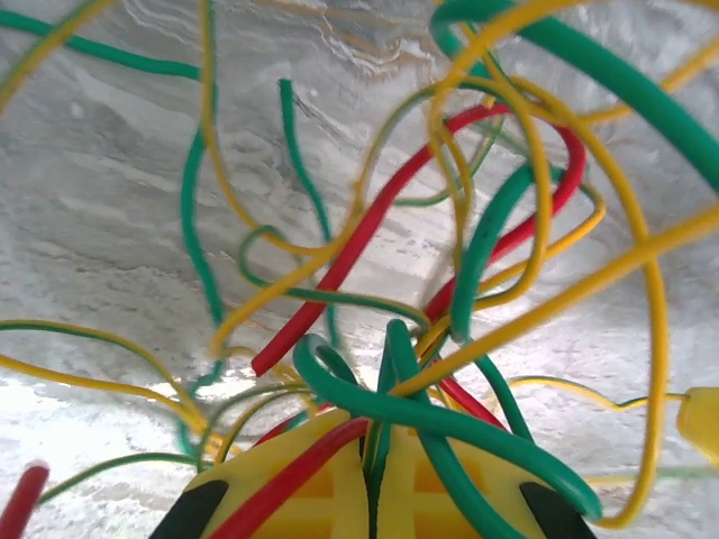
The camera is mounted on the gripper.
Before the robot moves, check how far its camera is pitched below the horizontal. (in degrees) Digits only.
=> 62
